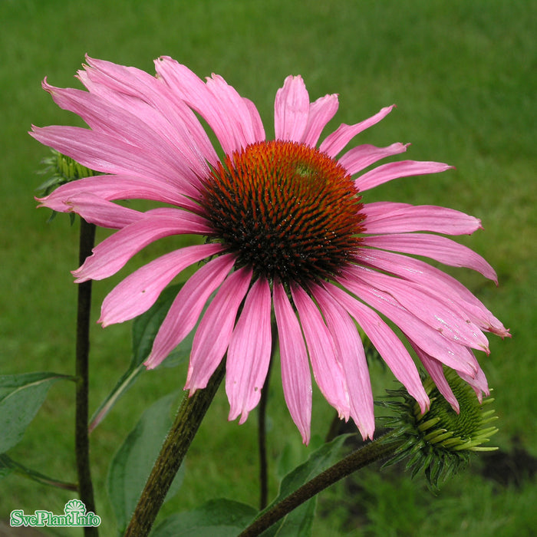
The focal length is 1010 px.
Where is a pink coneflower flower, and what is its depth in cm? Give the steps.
Location: (269, 238)
Opposite edges: (47, 88), (484, 376)
Size in the image = sqrt((484 - 47)^2 + (376 - 88)^2) = 523 px
Physical size ≈ 10.8 cm
Depth = focal length * physical size / size in the image = 1010 * 10.8 / 523 = 20.9 cm
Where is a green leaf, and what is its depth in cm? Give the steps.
Location: (143, 350)
Opposite edges: (90, 431), (180, 285)
Size in the image = sqrt((180 - 90)^2 + (431 - 285)^2) = 172 px
Physical size ≈ 4.0 cm
Depth = focal length * physical size / size in the image = 1010 * 4.0 / 172 = 23.5 cm
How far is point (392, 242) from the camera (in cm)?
23.0
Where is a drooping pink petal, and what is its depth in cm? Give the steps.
Location: (107, 154)
Opposite edges: (33, 128), (197, 191)
Size in the image = sqrt((197 - 33)^2 + (191 - 128)^2) = 176 px
Physical size ≈ 3.4 cm
Depth = focal length * physical size / size in the image = 1010 * 3.4 / 176 = 19.5 cm
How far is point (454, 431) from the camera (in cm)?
20.2
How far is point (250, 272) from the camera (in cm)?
20.9
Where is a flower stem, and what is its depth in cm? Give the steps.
Location: (84, 379)
Opposite edges: (81, 218), (86, 535)
Size in the image = sqrt((86 - 81)^2 + (535 - 218)^2) = 317 px
Physical size ≈ 6.9 cm
Depth = focal length * physical size / size in the image = 1010 * 6.9 / 317 = 22.0 cm
